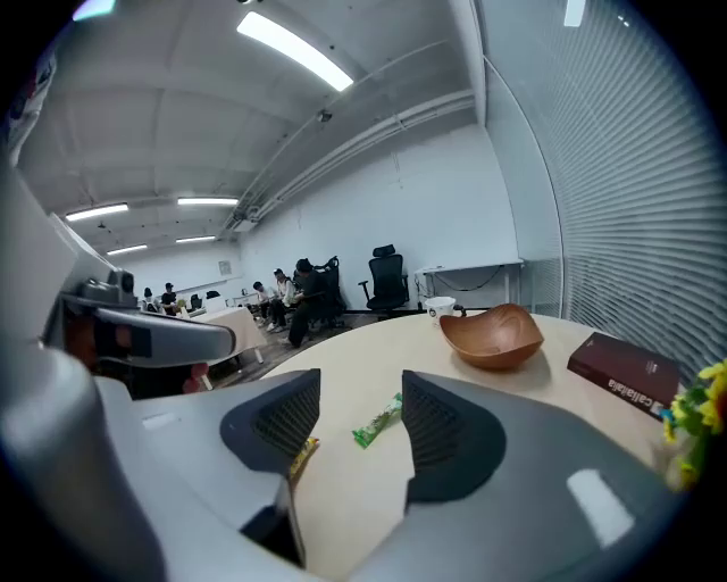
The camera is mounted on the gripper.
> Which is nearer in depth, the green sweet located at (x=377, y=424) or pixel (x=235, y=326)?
The green sweet located at (x=377, y=424)
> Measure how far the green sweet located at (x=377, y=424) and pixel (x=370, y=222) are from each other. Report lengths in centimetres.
290.8 centimetres
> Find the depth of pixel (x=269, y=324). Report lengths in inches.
132.3 inches
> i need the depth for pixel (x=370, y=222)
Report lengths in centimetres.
281.8 centimetres
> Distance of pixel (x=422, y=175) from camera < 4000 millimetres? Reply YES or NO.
YES
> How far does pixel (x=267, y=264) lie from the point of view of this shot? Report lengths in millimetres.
4929 millimetres
